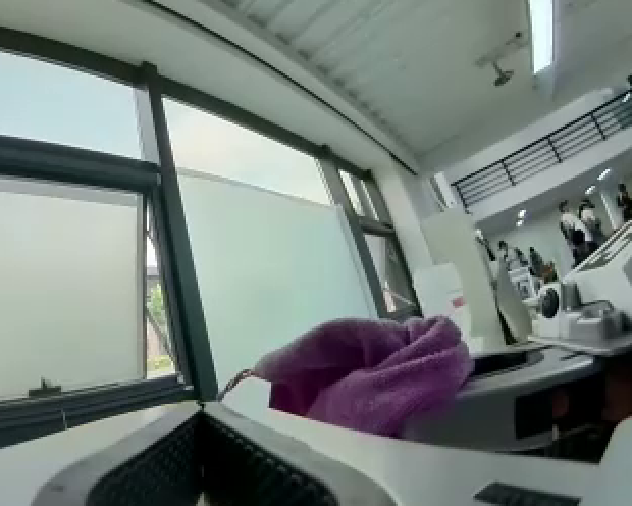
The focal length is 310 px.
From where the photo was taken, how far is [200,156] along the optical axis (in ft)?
4.698

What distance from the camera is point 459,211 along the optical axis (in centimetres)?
297.7

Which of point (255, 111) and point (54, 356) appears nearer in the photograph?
point (54, 356)

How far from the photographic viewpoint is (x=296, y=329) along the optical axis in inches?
62.46

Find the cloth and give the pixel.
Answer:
(376,370)

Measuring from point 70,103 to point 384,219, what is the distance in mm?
2858

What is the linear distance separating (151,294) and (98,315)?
0.217 m

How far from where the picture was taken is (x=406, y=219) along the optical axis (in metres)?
3.209

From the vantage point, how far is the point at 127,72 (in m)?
1.152

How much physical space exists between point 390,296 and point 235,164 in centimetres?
186.2

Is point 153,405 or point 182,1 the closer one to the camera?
point 153,405

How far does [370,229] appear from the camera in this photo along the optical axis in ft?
9.301

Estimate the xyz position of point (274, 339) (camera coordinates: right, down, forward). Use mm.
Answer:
(-181, 406, 1423)

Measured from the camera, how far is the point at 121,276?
968mm

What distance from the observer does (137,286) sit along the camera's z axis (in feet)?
3.354

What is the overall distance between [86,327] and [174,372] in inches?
14.19

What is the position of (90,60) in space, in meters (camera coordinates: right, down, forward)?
(-0.924, -0.900, 0.989)

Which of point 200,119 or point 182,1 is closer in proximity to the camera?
point 182,1
